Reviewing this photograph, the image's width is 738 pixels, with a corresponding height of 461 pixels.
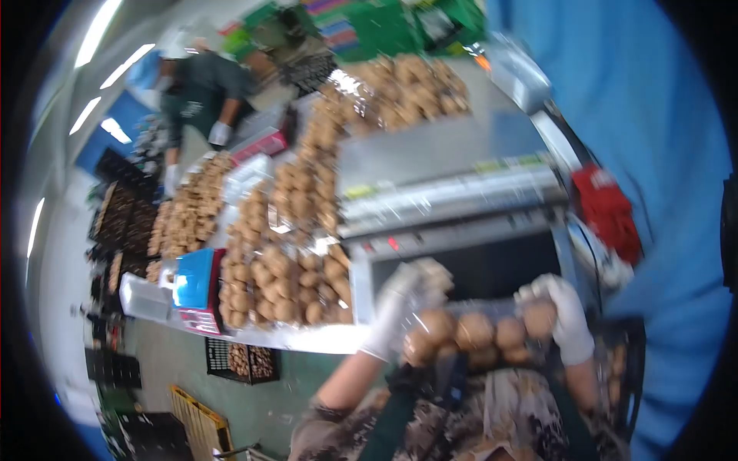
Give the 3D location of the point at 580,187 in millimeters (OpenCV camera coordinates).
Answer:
(537, -119, 453)

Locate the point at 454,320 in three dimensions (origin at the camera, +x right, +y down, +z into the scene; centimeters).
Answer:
(9.7, 11.5, 28.2)

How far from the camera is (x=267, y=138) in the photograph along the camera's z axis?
819mm

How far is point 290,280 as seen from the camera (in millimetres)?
514

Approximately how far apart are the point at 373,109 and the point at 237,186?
58.8cm

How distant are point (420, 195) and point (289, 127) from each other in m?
0.71

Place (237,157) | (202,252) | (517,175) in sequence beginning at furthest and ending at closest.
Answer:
(237,157), (202,252), (517,175)

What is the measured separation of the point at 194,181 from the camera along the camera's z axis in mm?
923

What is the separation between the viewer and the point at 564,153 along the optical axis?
500 millimetres

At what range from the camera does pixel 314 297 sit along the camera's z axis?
53.6cm

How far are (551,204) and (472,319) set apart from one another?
30.5 centimetres

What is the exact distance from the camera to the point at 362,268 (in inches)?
18.97

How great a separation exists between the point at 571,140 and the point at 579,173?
0.12 metres

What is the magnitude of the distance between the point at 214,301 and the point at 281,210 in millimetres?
398

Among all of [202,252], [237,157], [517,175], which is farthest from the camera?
[237,157]

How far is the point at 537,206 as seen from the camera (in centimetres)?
38.1

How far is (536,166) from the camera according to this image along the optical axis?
391 millimetres

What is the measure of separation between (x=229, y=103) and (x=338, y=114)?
0.69 m

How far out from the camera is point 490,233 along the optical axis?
43.1cm

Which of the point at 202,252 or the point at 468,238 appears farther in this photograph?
the point at 202,252

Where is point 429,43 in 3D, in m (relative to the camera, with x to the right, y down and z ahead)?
(0.283, -1.075, 1.002)

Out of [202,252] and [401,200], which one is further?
[202,252]
